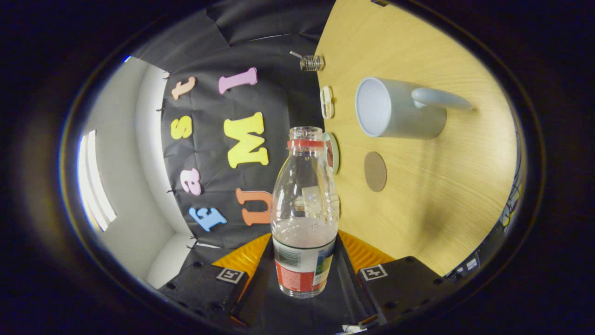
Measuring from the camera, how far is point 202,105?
0.810m

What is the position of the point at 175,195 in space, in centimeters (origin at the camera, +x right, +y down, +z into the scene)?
(-115.2, 23.3, 102.5)

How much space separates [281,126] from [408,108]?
0.791 meters

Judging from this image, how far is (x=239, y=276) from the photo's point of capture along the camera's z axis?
0.060 meters

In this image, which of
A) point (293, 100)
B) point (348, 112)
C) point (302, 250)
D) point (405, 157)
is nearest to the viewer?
point (302, 250)

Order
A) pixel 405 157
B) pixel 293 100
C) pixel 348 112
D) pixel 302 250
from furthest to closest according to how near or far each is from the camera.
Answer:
1. pixel 293 100
2. pixel 348 112
3. pixel 405 157
4. pixel 302 250

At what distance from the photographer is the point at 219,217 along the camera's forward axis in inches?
40.59

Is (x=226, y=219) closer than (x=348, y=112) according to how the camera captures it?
No

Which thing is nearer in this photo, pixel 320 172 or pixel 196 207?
pixel 320 172

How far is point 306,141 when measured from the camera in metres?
0.111

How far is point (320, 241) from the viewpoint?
10.2 centimetres

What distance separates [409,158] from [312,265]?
27.6 cm

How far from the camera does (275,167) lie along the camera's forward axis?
0.897 meters

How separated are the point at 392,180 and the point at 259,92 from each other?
2.918 feet

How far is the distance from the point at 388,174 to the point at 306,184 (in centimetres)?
30.5

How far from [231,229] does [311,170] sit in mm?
1217

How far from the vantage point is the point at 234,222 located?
1.027 metres

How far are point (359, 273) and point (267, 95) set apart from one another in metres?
0.975

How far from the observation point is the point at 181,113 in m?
0.829

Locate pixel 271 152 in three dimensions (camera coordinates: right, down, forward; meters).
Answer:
(-0.181, -0.139, 0.878)

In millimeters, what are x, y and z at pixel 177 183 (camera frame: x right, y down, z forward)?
(-1070, 100, 989)

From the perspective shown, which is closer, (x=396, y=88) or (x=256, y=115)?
(x=396, y=88)

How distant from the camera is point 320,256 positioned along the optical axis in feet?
0.334
